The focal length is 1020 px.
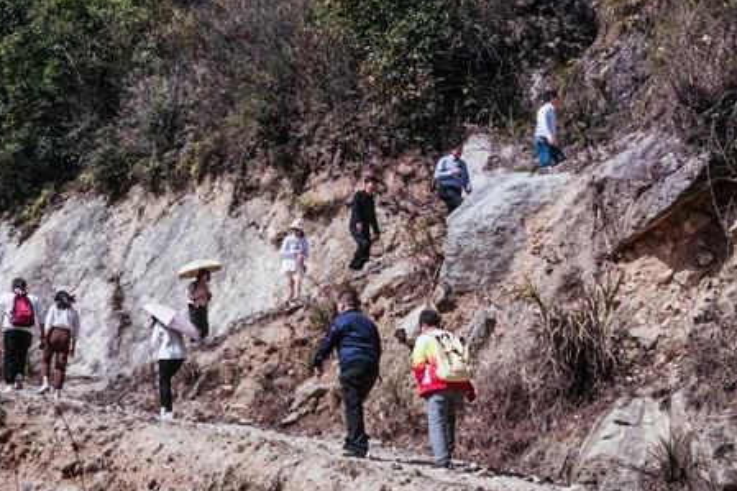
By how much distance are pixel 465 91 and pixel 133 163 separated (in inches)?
269

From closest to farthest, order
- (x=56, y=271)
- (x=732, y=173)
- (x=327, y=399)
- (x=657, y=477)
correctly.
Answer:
(x=657, y=477) < (x=732, y=173) < (x=327, y=399) < (x=56, y=271)

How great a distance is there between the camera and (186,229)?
17.3 metres

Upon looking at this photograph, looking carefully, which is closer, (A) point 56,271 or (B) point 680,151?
(B) point 680,151

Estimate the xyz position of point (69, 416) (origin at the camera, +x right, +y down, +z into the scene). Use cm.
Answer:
(-314, 180, 1074)

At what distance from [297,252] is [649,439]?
693cm

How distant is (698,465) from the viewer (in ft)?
25.7

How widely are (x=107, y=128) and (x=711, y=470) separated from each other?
14825 millimetres

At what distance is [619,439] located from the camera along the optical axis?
27.7 feet

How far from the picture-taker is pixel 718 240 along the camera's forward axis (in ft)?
32.1

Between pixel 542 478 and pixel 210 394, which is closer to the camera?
pixel 542 478

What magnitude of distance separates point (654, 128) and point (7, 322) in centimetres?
815

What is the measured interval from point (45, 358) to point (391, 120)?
20.3 ft

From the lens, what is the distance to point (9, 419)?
36.7 feet

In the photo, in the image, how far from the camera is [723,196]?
9.84 m

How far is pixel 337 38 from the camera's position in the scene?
54.0 ft

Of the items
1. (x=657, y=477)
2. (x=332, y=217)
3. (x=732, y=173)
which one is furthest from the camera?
(x=332, y=217)

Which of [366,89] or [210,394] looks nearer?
[210,394]

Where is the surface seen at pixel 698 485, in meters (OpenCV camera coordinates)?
(2.48, 1.80, 7.76)

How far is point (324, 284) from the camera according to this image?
14.1 metres

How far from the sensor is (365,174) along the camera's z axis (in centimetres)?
1544

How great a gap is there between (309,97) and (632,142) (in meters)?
6.96

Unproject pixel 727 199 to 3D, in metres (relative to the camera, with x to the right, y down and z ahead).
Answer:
(3.45, -0.44, 9.81)
